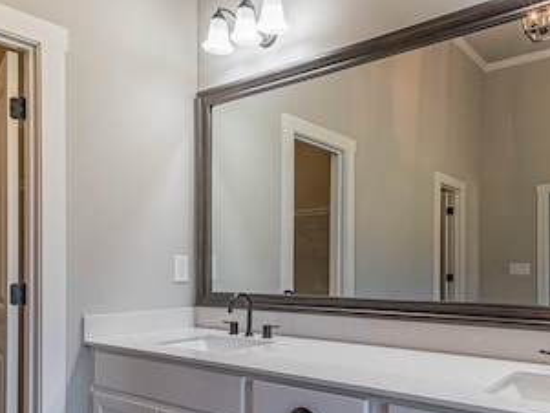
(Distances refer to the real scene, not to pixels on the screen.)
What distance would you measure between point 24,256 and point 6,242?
107 millimetres

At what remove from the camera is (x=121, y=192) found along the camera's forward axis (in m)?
2.36

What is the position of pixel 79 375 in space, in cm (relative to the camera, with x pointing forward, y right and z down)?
(215, -77, 69)

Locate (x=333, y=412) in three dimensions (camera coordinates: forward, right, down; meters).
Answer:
(1.33, 0.15, 0.54)

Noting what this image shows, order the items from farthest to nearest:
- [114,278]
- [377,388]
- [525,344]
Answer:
[114,278] → [525,344] → [377,388]

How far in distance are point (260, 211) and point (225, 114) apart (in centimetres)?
50

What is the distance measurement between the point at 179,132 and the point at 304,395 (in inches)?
62.1

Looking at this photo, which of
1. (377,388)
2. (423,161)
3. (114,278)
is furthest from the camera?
(114,278)

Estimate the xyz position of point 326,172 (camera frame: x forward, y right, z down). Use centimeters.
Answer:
(223, 22, -13)

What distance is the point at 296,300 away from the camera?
223 cm

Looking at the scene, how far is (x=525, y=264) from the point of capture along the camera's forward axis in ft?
5.33

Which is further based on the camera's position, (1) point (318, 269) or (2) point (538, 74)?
(1) point (318, 269)

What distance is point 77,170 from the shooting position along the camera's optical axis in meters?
2.23

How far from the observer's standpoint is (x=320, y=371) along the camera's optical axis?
1423 mm

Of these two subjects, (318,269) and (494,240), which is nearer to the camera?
(494,240)

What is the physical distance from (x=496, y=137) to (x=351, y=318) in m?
0.85

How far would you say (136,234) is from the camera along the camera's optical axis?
2391 mm

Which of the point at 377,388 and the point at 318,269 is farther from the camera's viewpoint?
the point at 318,269

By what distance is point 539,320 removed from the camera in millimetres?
1539

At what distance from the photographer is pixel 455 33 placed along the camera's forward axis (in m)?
1.86

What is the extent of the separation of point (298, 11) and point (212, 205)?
3.07 feet

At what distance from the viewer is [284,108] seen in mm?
2409

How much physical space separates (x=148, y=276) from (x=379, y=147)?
1160mm
